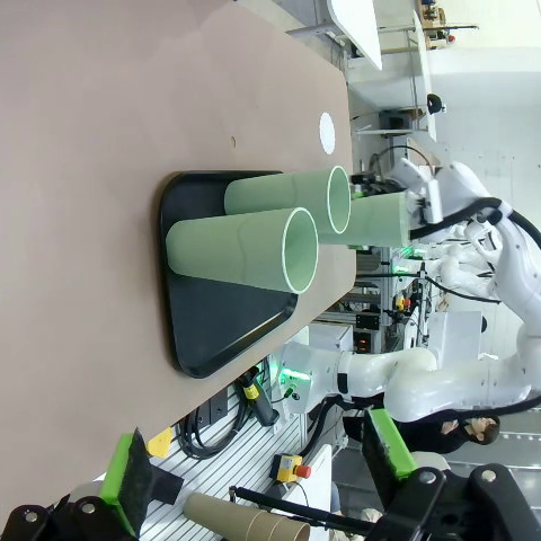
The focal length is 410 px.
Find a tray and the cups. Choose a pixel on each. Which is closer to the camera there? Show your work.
Tray: at (207, 327), depth ~ 53.6 cm
Cups: at (241, 245), depth ~ 40.0 cm
Compare the depths: 40.0 < 53.6
Closer to the camera: cups
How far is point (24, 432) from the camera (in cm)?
30.4
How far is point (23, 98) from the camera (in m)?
0.28
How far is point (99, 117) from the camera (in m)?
0.36
